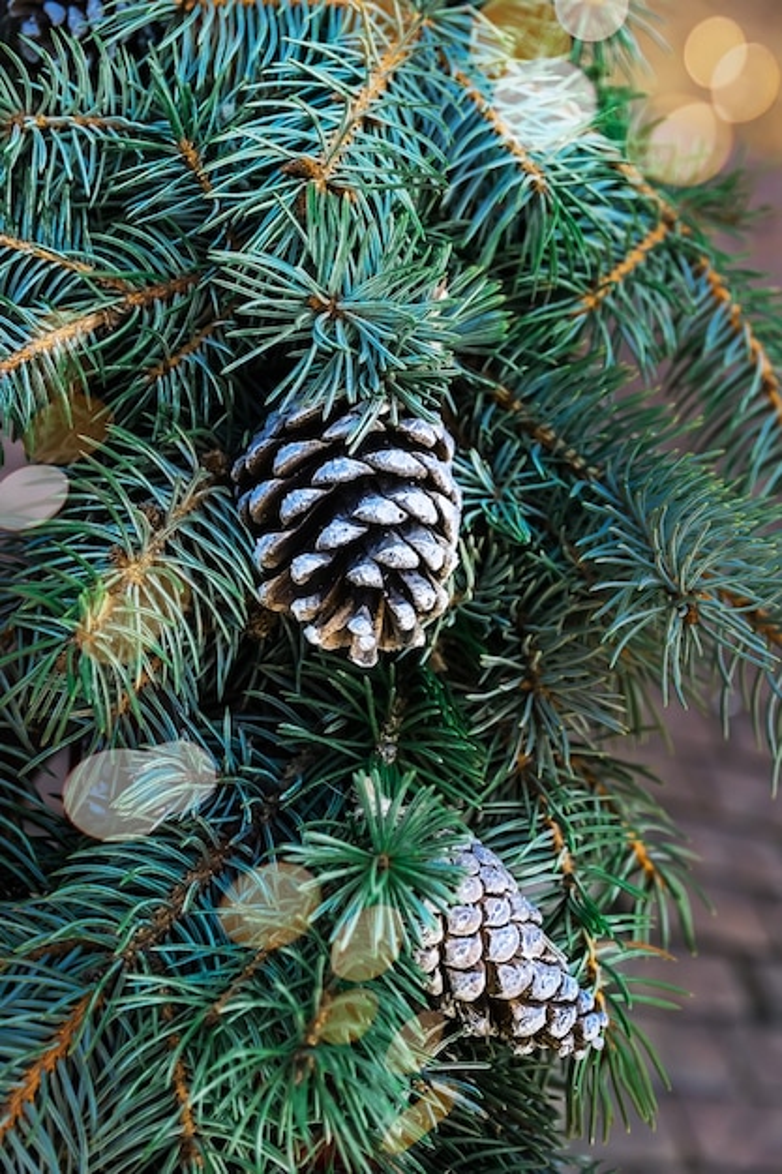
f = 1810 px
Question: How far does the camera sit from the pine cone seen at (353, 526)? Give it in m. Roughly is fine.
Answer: Depth: 0.49 metres.

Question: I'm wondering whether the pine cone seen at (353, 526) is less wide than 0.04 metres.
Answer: No.

